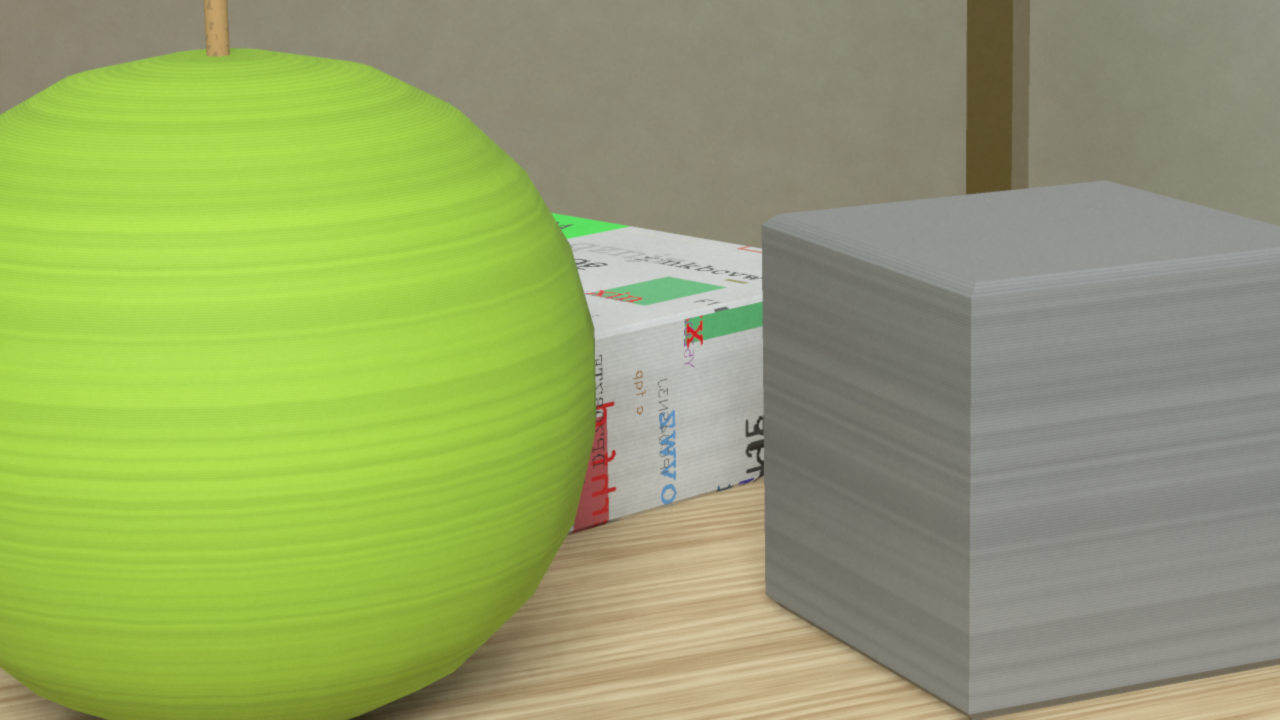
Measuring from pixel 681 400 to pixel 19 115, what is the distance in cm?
12.5

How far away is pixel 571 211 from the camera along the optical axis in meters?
4.334

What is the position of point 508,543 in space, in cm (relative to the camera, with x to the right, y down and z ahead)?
(-1.4, 1.9, 31.5)

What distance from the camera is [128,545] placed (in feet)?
0.976

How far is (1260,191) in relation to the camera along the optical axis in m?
4.032

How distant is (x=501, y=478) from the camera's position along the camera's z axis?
0.310 metres

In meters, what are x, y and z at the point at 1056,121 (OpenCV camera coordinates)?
(0.561, -0.321, 4.094)

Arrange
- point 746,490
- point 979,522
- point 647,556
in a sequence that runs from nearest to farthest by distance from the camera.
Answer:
point 979,522
point 647,556
point 746,490

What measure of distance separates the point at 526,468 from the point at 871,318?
0.050 m

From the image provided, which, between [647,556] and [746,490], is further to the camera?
[746,490]

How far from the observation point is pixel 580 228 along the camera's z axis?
478 mm

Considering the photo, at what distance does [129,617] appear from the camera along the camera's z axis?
0.990 ft

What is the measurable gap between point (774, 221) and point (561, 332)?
51 millimetres

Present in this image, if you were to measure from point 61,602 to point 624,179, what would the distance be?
4006 mm

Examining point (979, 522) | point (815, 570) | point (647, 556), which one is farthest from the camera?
point (647, 556)

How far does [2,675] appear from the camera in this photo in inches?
13.96

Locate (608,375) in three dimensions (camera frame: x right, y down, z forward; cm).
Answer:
(-0.4, 0.2, 40.6)

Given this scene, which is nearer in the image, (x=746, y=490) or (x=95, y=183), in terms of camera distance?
(x=95, y=183)

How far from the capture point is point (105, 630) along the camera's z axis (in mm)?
304

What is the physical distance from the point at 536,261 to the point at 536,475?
0.88 inches

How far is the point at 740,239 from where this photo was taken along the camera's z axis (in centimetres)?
426.6
